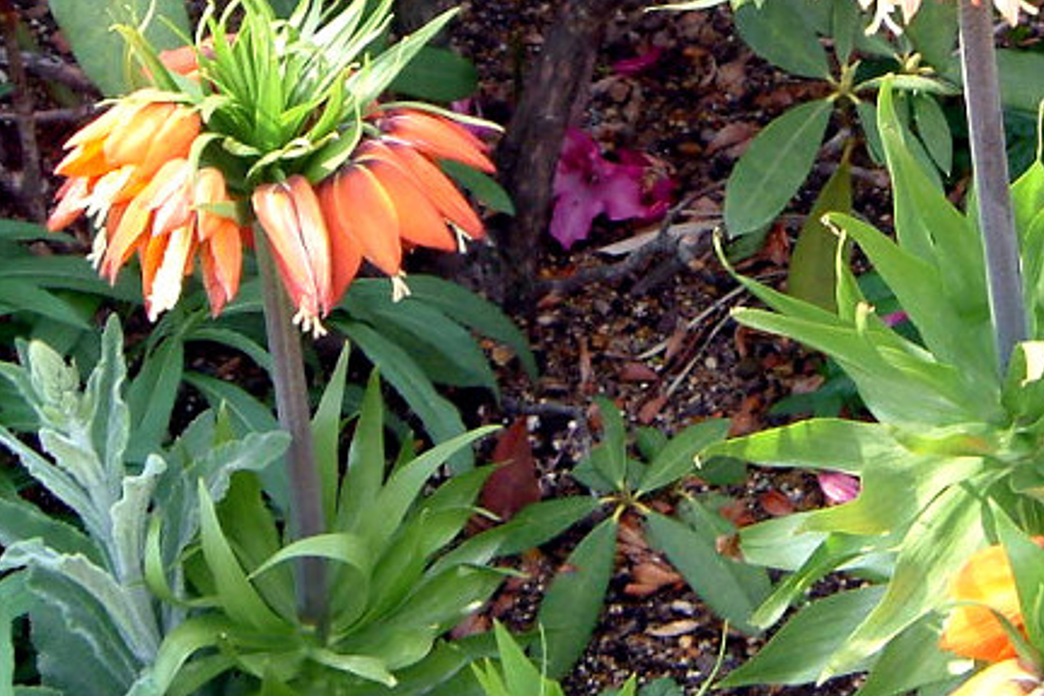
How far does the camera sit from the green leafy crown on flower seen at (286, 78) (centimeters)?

about 103.7 cm

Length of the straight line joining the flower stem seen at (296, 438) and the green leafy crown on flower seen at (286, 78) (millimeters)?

about 149 mm

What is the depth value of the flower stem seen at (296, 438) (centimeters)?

about 112.5 cm

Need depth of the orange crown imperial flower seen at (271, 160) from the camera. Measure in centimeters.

about 102.9 cm

